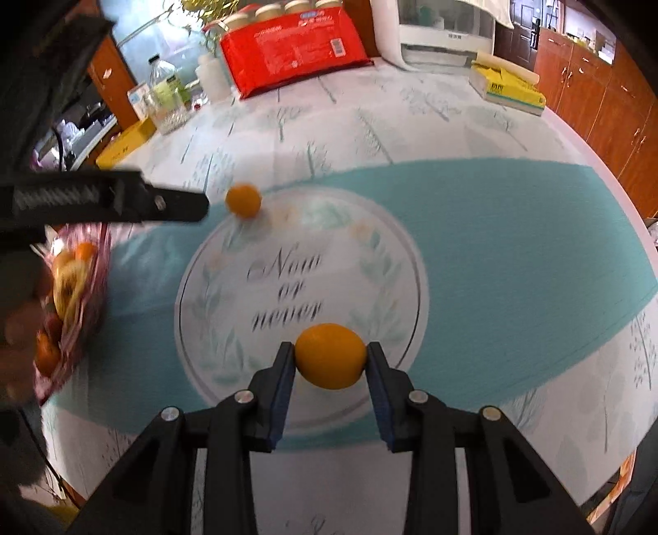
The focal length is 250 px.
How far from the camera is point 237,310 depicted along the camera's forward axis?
0.180 metres

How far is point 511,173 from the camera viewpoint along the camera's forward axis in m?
0.207

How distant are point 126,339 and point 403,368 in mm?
249

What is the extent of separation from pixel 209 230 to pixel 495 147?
34.4cm

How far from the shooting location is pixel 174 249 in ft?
0.726

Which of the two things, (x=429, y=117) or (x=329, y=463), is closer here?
(x=329, y=463)

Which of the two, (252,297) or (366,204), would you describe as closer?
(252,297)

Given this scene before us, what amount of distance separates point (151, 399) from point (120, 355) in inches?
2.60

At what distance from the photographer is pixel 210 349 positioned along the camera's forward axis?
6.63 inches

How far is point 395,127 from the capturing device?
0.261m

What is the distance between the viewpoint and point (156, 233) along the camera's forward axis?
24.0cm

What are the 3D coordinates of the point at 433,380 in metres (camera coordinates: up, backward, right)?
(-0.060, -0.139, 0.064)

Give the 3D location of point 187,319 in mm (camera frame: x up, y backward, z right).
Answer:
(-30, -183, -118)

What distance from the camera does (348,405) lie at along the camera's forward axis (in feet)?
0.460

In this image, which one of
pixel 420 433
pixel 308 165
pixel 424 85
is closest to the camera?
pixel 420 433

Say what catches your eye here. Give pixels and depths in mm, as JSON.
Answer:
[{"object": "yellow-orange lemon-like fruit", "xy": [330, 357], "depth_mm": 107}]

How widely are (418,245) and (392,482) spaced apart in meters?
0.167

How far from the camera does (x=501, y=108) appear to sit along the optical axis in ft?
0.917
